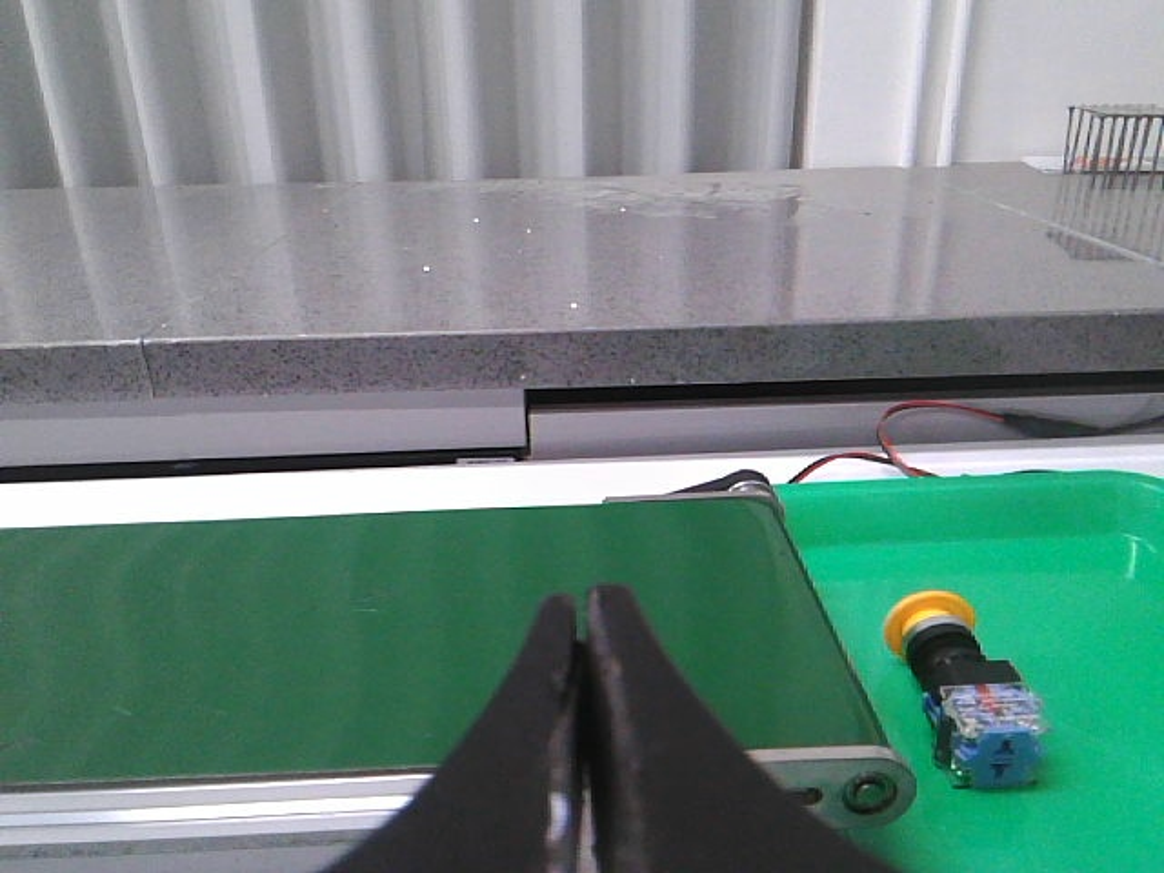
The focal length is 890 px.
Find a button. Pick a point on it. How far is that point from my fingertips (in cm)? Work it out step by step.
Where the fingertips would meet: at (598, 661), depth ≈ 11.7 cm
Button: at (964, 684), depth ≈ 34.2 cm
Ahead = object depth - fingertip depth = 34.2 - 11.7 = 22.5 cm
Right of the fingertips ≈ 14.4 cm
Down from the fingertips ≈ 7.0 cm
Straight-line distance = √(ahead² + right² + down²) = √(22.5² + 14.4² + 7.0²) = 27.6 cm
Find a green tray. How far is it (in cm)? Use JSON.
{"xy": [1055, 544], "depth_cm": 47.7}
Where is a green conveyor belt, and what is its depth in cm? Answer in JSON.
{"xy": [382, 639], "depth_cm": 31.8}
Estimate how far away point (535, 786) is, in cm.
7.1
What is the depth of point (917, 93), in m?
0.969
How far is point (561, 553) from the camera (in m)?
0.366
